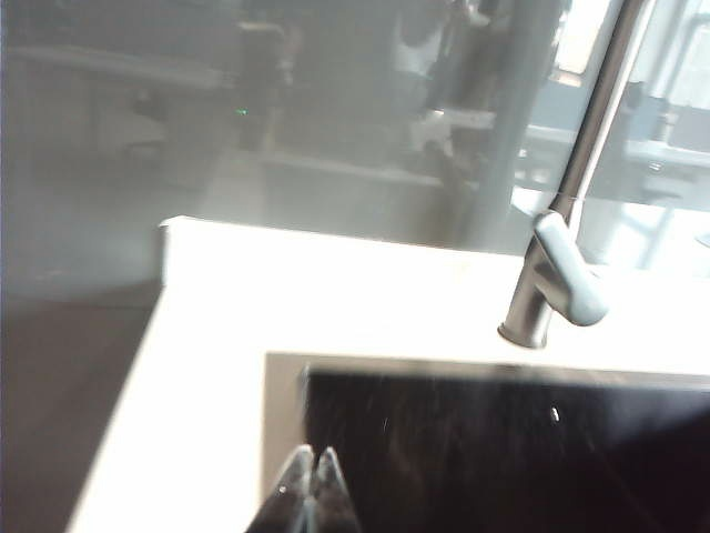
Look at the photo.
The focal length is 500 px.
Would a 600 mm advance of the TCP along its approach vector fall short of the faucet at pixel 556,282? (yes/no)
no
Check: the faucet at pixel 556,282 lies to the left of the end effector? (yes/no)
no
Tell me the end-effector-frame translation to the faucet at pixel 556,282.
right: 159 mm, down: 126 mm and forward: 283 mm
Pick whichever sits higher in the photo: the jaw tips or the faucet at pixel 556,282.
the faucet at pixel 556,282
